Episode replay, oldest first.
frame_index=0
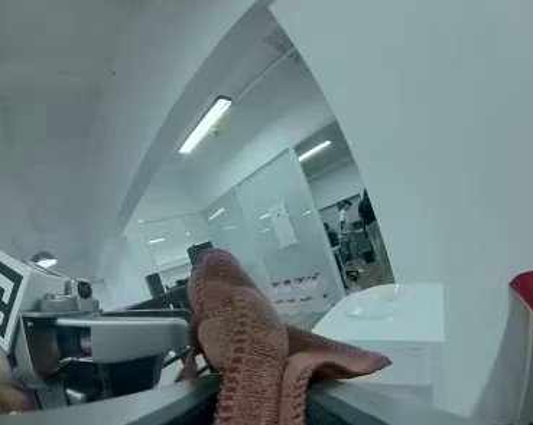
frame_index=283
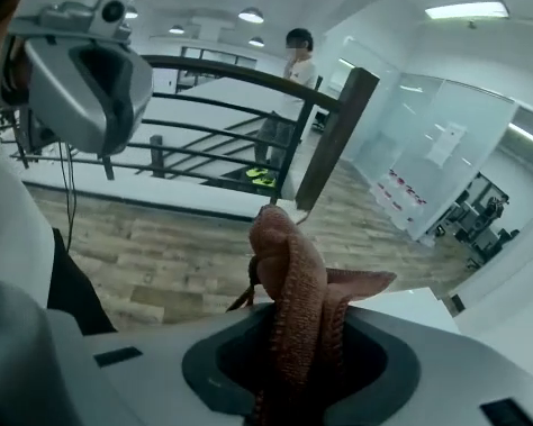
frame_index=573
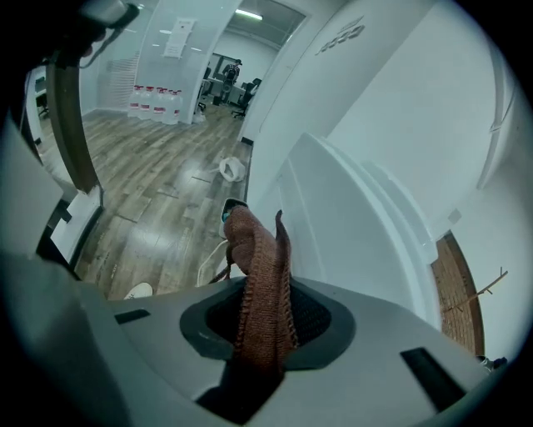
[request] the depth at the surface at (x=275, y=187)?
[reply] 22 centimetres
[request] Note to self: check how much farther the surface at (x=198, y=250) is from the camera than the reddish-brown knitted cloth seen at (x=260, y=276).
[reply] 68 centimetres
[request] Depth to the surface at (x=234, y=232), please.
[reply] 11 centimetres
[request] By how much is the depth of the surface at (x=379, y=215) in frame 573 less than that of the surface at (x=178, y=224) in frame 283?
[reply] 120 centimetres
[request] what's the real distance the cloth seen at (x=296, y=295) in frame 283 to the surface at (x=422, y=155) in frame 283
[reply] 310 centimetres
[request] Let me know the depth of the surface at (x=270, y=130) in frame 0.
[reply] 338 centimetres
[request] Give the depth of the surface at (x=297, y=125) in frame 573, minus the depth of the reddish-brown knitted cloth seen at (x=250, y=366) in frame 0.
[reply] 46 centimetres
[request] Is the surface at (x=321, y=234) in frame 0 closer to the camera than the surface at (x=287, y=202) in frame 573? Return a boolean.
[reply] false
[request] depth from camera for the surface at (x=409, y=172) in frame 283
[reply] 207 centimetres
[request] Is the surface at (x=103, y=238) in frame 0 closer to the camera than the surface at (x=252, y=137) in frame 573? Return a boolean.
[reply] false
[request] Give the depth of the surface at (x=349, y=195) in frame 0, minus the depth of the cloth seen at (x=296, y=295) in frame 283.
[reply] 591 centimetres
